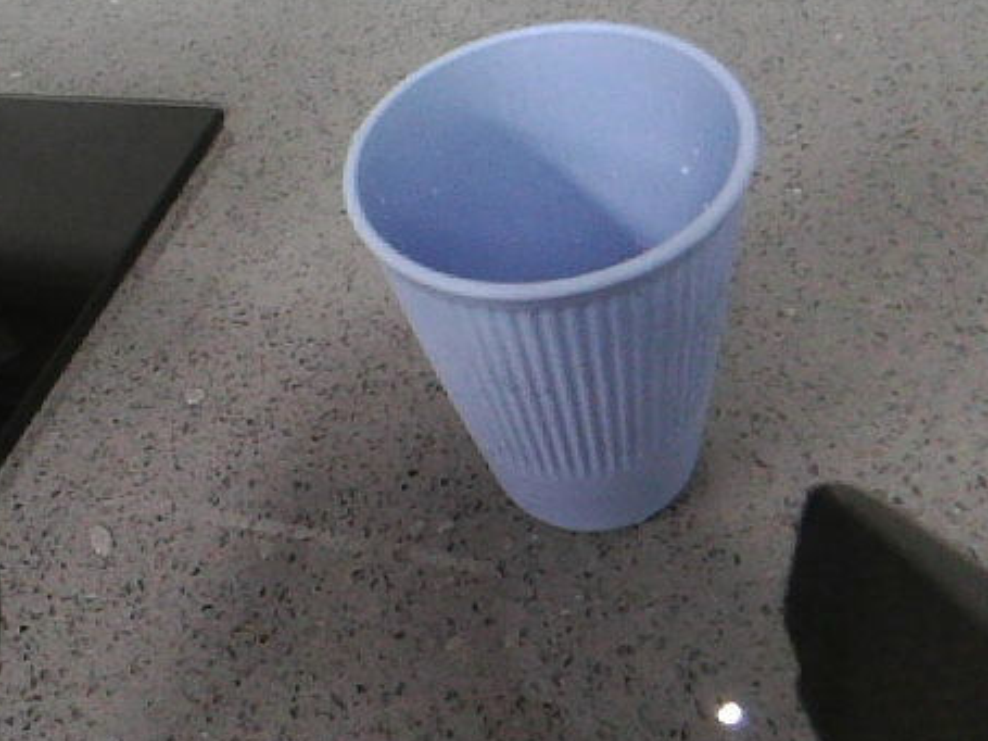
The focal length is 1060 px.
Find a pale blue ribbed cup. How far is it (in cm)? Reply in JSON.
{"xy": [543, 190], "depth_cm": 25.4}
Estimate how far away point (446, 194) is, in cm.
24.3
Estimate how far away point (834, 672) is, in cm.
9.7
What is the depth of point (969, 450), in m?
0.265
